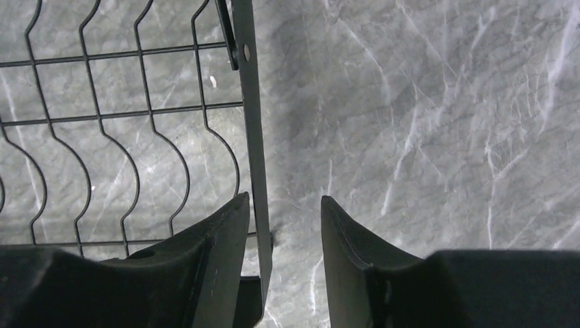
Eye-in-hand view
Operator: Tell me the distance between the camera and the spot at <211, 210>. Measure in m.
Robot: Around 0.230 m.
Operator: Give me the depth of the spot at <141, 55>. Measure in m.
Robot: Around 0.190 m.
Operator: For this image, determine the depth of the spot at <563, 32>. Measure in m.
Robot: Around 0.188 m.
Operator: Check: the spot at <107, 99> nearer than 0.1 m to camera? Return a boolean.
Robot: False
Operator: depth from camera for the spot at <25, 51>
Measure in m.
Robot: Around 0.208 m.
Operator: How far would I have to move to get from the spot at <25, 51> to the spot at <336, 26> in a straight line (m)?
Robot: Around 0.219 m.
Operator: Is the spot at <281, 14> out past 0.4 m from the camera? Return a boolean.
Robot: False
